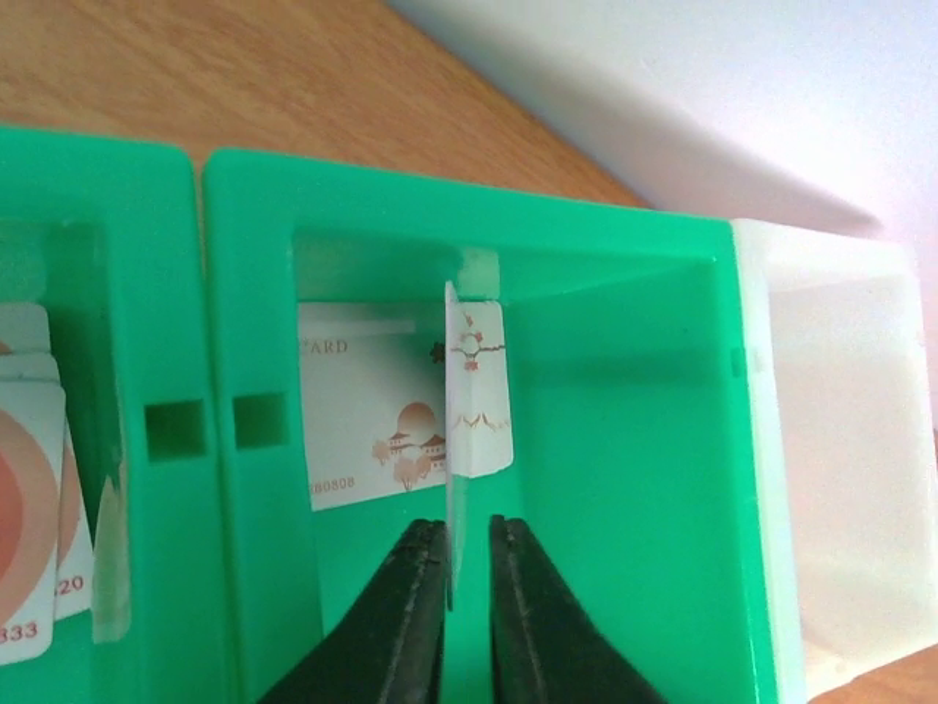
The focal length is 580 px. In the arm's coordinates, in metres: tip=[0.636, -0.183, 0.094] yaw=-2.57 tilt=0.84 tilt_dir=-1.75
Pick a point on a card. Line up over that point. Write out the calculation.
Card: at (31, 404)
Going straight down, the gripper lands at: (312, 501)
Gap right in the picture ≈ -0.060 m
Gap up in the picture ≈ 0.023 m
Picture right, in the arm's axes = (cos(yaw), sin(yaw)) = (cos(-2.57), sin(-2.57)) = (-0.841, -0.541)
Picture up, in the arm's axes = (-sin(yaw), cos(yaw)) = (0.541, -0.841)
Move = gap right · picture right + gap up · picture up = -0.060 · (-0.841, -0.541) + 0.023 · (0.541, -0.841) = (0.063, 0.013) m
Target = tip + move = (0.636, -0.183) + (0.063, 0.013) = (0.699, -0.170) m
Length of the move = √(0.063² + 0.013²) = 0.064 m
Lined up already (within 0.02 m)? 0.064 ≥ 0.02, so no
